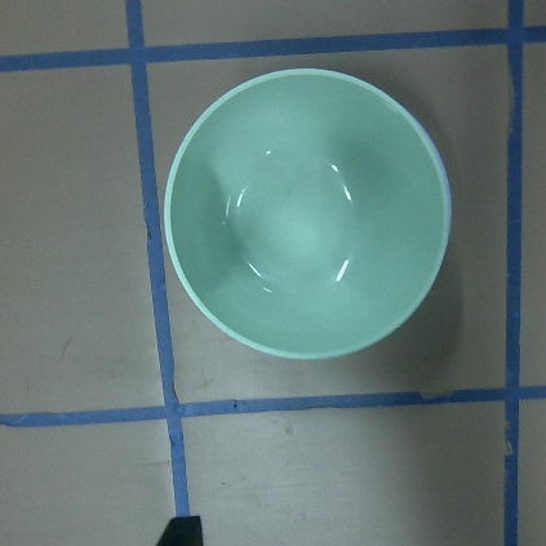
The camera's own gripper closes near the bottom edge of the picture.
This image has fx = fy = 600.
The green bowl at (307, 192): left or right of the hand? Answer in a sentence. With the gripper as reference, the green bowl at (307, 192) sits to the left.
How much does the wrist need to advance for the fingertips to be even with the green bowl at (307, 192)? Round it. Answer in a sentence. The approach depth from the fingertips to the green bowl at (307, 192) is about 10 inches.
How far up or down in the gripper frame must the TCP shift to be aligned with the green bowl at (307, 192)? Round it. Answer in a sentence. For the arm to point straight at the green bowl at (307, 192), its up/down shift in the gripper's own frame is 4 inches up.
